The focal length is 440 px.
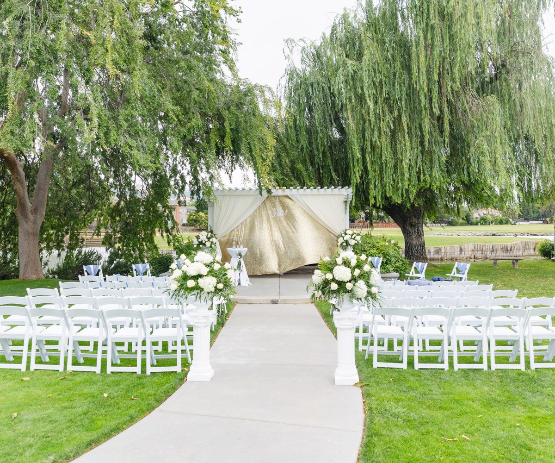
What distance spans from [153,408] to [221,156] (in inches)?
417

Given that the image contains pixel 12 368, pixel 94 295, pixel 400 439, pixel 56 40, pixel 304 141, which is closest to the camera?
pixel 400 439

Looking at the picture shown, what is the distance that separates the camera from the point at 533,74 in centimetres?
1250

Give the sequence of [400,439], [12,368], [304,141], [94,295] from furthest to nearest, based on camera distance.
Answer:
[304,141] > [94,295] > [12,368] > [400,439]

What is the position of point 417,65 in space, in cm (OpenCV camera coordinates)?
(382, -453, 1197)

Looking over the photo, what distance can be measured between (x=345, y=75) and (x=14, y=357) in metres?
10.7

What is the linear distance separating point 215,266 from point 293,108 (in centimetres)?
1019

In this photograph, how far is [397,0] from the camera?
1248 centimetres

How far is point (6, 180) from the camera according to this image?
1353 centimetres

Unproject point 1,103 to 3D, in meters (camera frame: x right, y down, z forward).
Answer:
(-5.05, -2.34, 8.01)

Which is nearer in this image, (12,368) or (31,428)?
(31,428)

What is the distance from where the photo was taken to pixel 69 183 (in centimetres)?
1409

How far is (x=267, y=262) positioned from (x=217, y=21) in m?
6.72

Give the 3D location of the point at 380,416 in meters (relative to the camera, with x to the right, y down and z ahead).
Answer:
(0.85, 1.52, 3.62)

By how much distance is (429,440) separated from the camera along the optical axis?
10.5 ft

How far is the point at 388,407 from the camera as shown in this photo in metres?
3.77

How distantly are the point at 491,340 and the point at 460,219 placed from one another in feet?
40.2

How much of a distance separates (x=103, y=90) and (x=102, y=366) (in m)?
6.54

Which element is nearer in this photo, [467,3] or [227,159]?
[467,3]

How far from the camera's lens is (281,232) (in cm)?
1298

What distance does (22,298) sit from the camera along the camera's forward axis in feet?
16.4

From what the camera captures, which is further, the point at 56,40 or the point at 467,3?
the point at 467,3

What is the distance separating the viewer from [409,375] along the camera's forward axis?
4.66 meters
